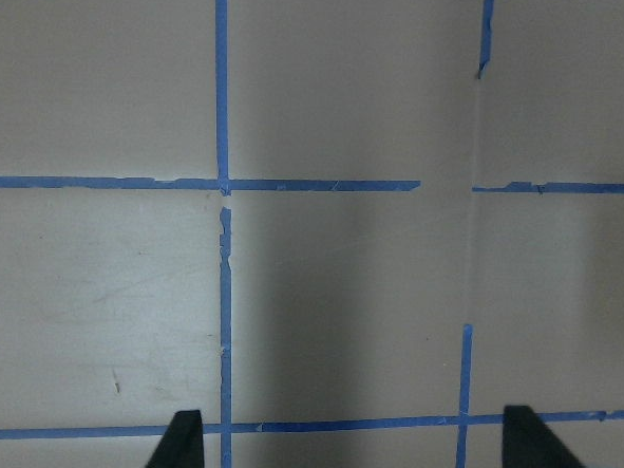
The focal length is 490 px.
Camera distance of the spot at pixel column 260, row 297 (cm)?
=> Around 47 cm
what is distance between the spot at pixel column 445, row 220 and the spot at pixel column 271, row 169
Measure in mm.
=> Around 174 mm
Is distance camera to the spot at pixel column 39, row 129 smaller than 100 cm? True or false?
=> True
